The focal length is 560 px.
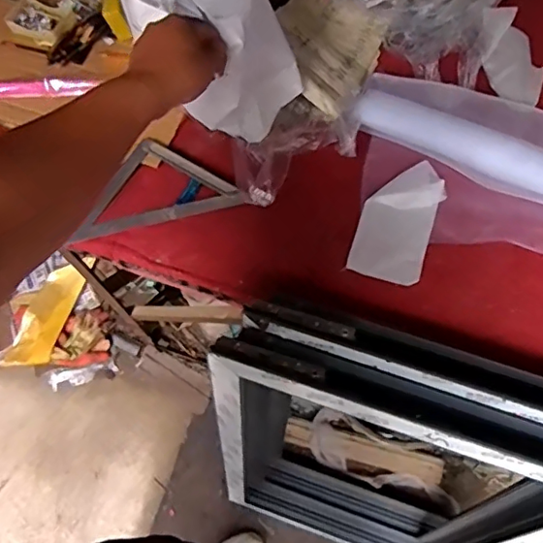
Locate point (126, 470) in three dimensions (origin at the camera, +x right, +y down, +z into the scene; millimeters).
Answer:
(-383, 530, 1502)

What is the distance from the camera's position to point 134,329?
160.1 cm

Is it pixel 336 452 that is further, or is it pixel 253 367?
pixel 336 452

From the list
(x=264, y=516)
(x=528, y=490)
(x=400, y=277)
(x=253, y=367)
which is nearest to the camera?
(x=253, y=367)

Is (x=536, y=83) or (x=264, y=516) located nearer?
(x=536, y=83)

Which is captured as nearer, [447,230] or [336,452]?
[447,230]

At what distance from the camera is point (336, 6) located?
0.964 metres

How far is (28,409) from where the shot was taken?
156.9cm

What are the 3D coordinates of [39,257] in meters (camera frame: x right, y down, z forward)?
(-0.181, -0.011, 0.442)

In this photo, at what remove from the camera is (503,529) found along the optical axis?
0.915 meters

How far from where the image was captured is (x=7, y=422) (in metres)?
1.560

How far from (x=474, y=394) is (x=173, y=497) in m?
1.044

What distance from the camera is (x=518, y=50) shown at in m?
0.887

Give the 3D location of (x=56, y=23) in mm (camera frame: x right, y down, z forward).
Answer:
(-361, -417, 946)

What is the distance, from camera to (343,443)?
57.65 inches

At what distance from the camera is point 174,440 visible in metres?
1.510

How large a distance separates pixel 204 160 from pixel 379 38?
1.243ft

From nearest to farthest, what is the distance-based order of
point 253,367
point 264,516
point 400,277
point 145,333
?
point 253,367 → point 400,277 → point 264,516 → point 145,333

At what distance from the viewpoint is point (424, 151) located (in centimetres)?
84.3

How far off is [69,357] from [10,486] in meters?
0.356

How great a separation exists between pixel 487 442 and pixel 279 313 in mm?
286

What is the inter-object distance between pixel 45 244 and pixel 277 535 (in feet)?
3.945

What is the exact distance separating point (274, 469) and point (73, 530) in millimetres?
541
